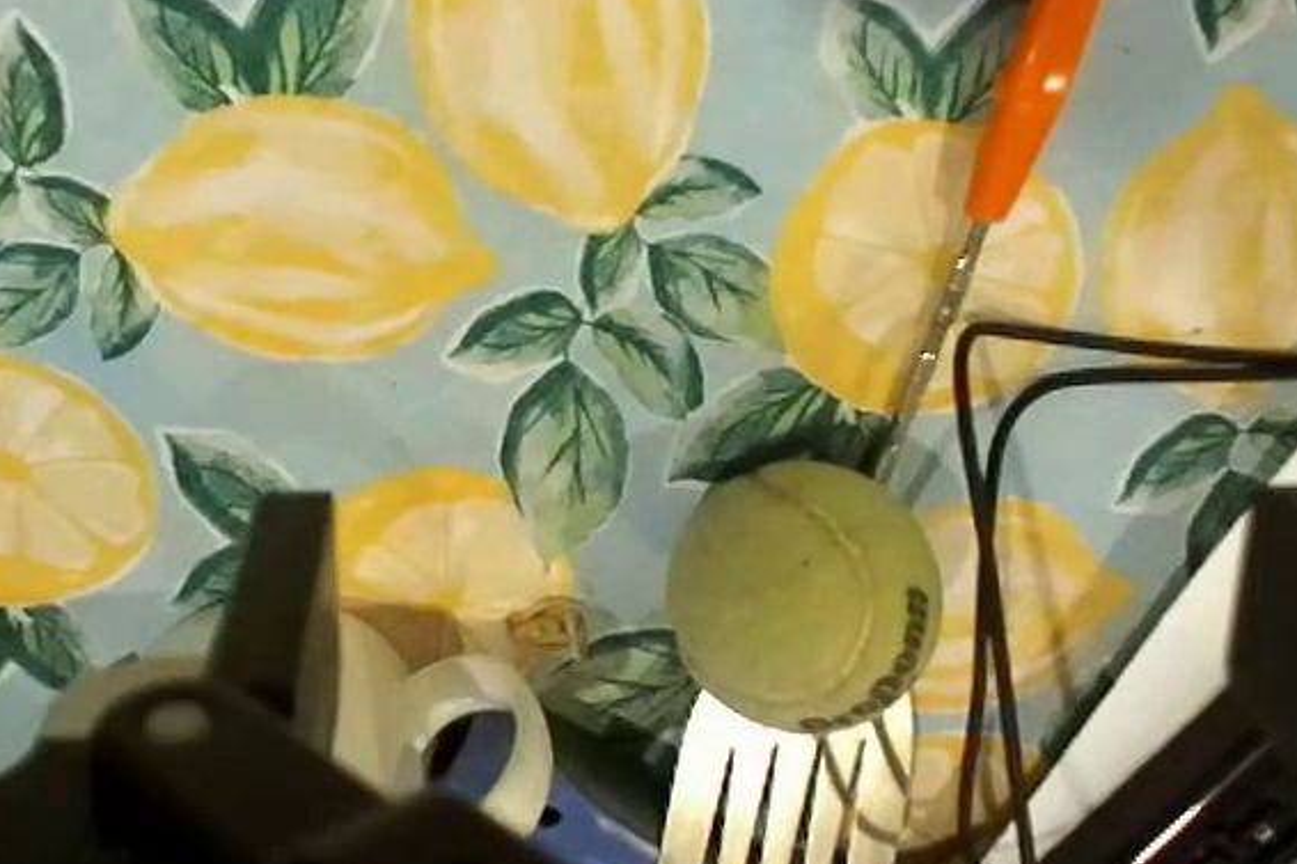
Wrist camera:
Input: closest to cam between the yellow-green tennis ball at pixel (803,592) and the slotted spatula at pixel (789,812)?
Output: The yellow-green tennis ball.
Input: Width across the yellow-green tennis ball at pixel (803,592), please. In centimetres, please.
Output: 6.3 cm.
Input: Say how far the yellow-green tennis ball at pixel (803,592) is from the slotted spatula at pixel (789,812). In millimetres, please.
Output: 100 mm.
